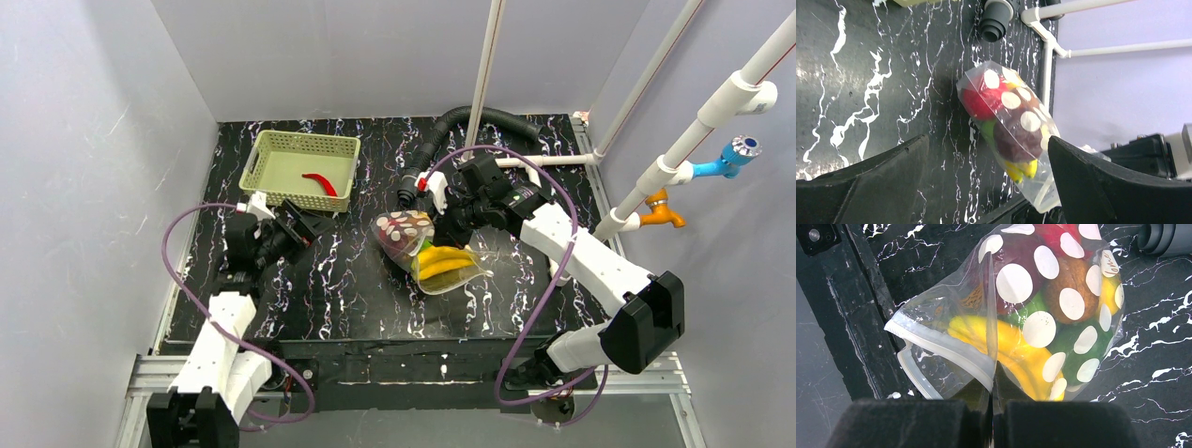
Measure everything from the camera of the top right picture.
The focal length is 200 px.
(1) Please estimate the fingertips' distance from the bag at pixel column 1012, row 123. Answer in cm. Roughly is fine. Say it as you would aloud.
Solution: thirteen centimetres
